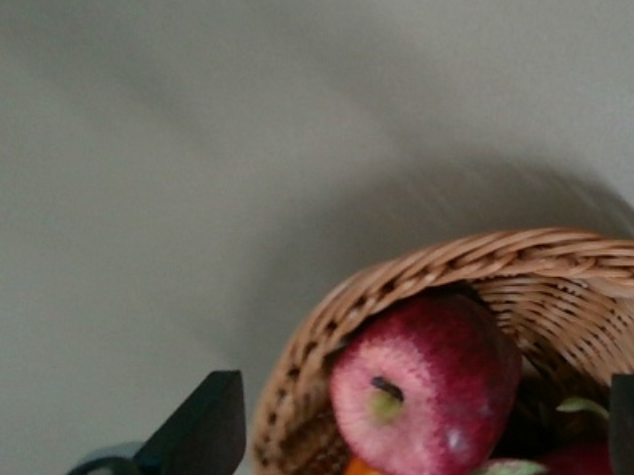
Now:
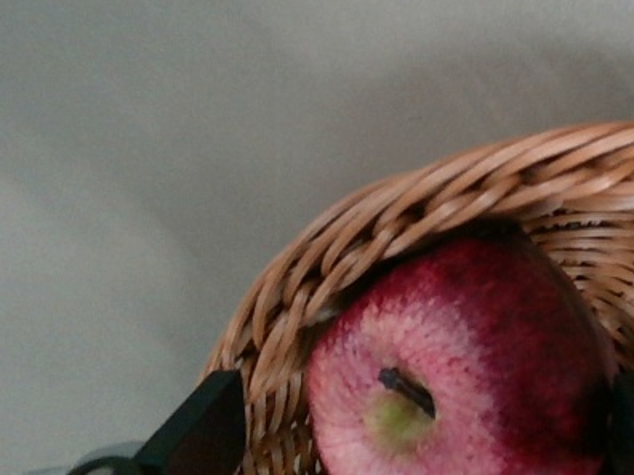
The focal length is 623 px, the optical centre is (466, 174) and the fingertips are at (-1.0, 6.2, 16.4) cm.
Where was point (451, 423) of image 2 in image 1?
[411, 405]
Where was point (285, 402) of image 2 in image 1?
[316, 400]
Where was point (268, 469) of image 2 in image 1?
[307, 443]
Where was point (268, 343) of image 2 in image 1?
[305, 365]
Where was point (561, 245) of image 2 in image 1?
[491, 290]
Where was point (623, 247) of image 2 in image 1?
[533, 289]
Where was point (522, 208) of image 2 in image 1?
[453, 280]
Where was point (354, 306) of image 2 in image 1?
[355, 341]
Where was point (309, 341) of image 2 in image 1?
[329, 362]
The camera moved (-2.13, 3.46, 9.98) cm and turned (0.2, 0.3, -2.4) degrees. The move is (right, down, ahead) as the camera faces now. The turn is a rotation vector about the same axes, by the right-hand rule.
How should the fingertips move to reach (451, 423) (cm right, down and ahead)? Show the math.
Match in image 1: (411, 405)
Lens distortion: small
Without the rotation = (411, 405) rotated by (-0.2, -0.3, 2.4) degrees = (398, 405)
Parallax in x = 398 - 451 = -53 px
Pixels from centre = 398 - 466 = -68 px
Depth = (focal length * move right - pixels from centre * move ahead) / parallax = (623 * (-2.13) - (-68) * 9.98) / (-53) = (-1326.99 - (-678.64)) / (-53) = -648.35 / (-53) = 12.2 cm
Right of the camera = (x - centre x) * depth / focal length = (451 - 466) * 12.2 / 623 = -0.3 cm
Down from the camera = (y - centre y) * depth / focal length = (423 - 174) * 12.2 / 623 = 4.9 cm
Offset = (right, down, depth) - fingertips = (-0.3, 4.9, 12.2) - (-1.0, 6.2, 16.4) = (0.7, -1.3, -4.2) cm
Between the fingers? maybe
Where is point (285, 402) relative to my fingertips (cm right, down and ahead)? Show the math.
Match in image 1: (316, 400)
Lens distortion: small
Without the rotation = (316, 400) rotated by (-0.2, -0.3, 2.4) degrees = (303, 396)
Parallax in x = 303 - 285 = 18 px
Pixels from centre = 303 - 466 = -163 px
Depth = (focal length * move right - pixels from centre * move ahead) / parallax = (623 * (-2.13) - (-163) * 9.98) / 18 = (-1326.99 - (-1626.74)) / 18 = 299.75 / 18 = 16.7 cm
Right of the camera = (x - centre x) * depth / focal length = (285 - 466) * 16.7 / 623 = -4.9 cm
Down from the camera = (y - centre y) * depth / focal length = (402 - 174) * 16.7 / 623 = 6.1 cm
Offset = (right, down, depth) - fingertips = (-4.9, 6.1, 16.7) - (-1.0, 6.2, 16.4) = (-3.9, -0.1, 0.3) cm
Between the fingers? maybe
